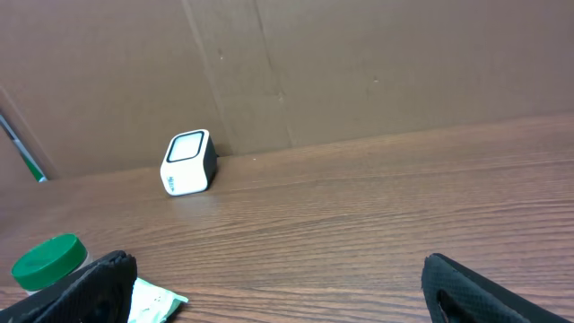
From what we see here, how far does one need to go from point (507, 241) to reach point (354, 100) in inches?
14.40

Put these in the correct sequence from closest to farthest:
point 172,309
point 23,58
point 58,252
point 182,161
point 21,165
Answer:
point 172,309
point 58,252
point 182,161
point 23,58
point 21,165

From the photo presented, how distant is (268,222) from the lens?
431 millimetres

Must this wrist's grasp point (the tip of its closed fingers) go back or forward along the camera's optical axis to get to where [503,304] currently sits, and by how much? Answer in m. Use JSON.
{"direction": "back", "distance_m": 0.033}

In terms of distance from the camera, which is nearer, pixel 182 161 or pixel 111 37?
pixel 182 161

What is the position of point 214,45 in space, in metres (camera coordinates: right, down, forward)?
(-0.143, -0.235, 0.594)

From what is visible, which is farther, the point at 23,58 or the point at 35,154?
the point at 35,154

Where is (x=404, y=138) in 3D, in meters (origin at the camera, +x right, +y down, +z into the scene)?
(0.237, -0.043, 0.570)

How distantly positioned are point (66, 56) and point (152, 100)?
23.0 centimetres

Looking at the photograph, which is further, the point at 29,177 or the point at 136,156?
the point at 29,177

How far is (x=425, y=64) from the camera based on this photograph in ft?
1.750

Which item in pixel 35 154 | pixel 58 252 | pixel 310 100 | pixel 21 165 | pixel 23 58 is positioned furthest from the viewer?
pixel 21 165

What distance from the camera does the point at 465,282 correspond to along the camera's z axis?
74mm

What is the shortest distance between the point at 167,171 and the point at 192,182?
51 millimetres

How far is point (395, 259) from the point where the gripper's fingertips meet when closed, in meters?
0.263

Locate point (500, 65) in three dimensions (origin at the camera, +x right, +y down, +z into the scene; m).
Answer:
(0.382, -0.169, 0.510)

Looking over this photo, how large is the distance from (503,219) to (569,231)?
5.3 cm

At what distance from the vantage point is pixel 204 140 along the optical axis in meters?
0.594

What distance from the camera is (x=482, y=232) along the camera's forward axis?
320 mm

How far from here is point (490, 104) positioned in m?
0.543

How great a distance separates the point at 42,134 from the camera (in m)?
0.838

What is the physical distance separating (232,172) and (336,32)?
0.344m

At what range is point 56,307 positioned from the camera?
0.063 meters

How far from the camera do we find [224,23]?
56.9cm

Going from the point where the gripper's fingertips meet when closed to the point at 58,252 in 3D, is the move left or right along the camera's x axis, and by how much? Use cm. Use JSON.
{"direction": "left", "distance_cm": 25.7}

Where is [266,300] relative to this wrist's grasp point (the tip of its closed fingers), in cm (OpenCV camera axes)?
(-1.8, 11.4, 21.3)

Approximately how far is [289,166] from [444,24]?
373 mm
